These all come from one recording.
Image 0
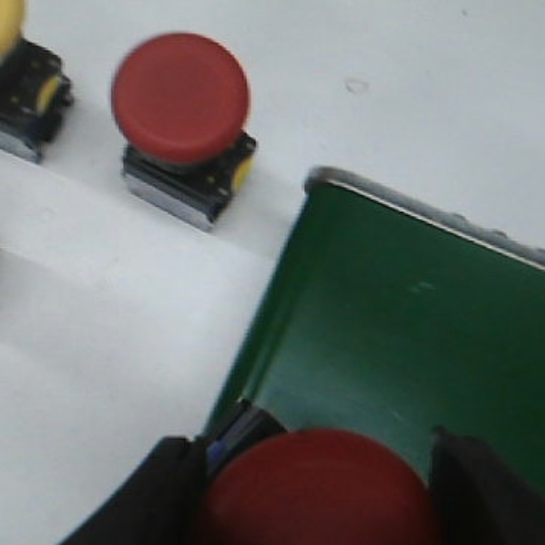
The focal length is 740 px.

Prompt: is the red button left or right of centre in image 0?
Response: left

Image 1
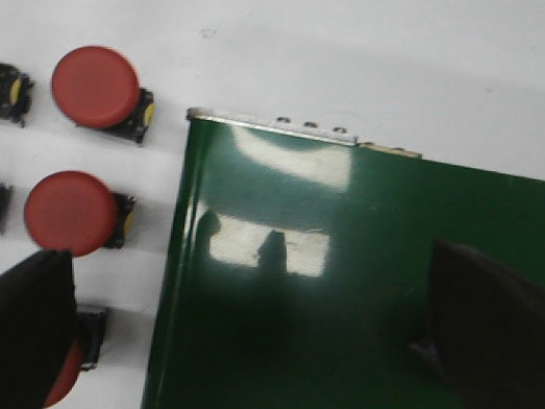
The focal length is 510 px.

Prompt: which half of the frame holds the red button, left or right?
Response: left

